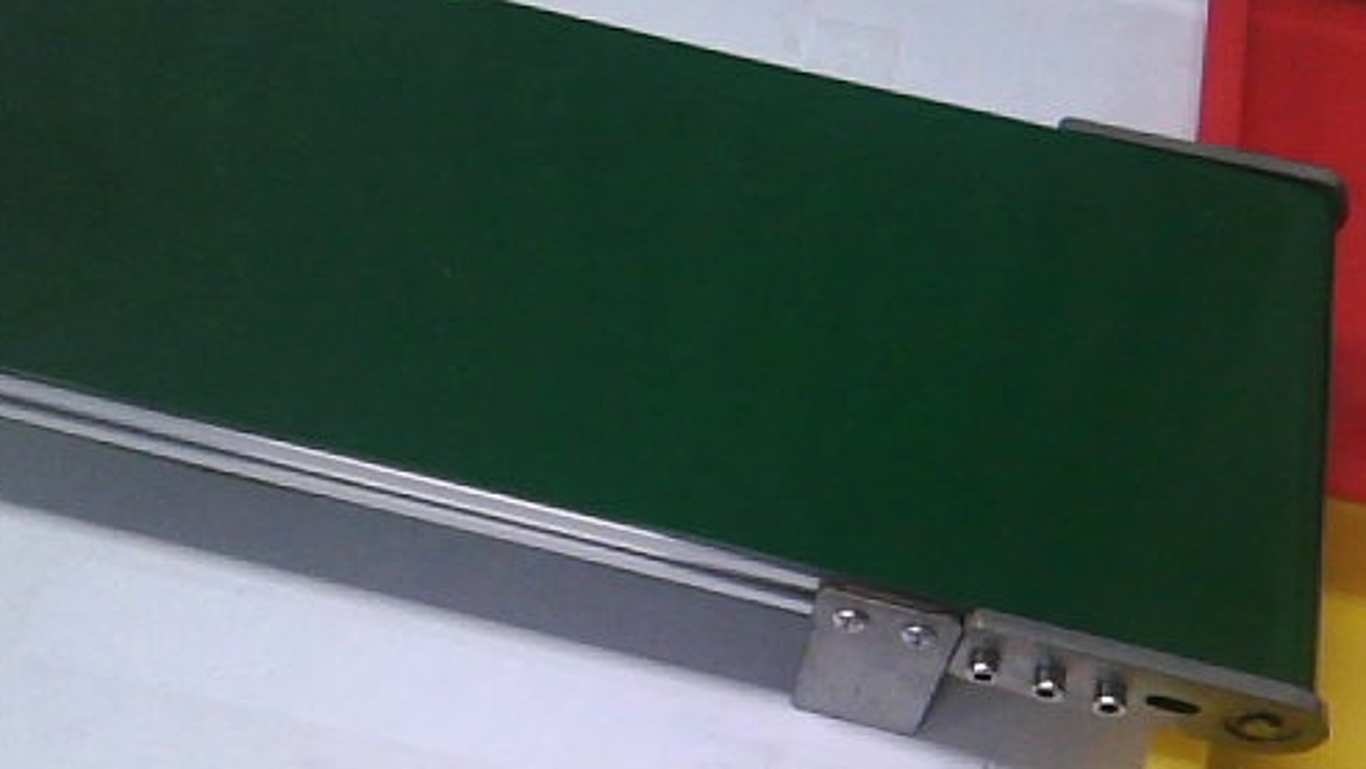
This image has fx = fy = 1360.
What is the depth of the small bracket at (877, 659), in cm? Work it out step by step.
Actual span ≈ 3.2 cm
Edge pixels: (810, 643), (942, 676)
Span in the image = √((942 - 810)² + (676 - 643)²) = 136 px
Depth = focal length × actual span / span in the image = 1360 × 3.2 / 136 = 32.0 cm
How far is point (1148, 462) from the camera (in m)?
0.322
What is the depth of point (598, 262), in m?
0.341
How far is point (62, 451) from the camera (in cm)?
38.7
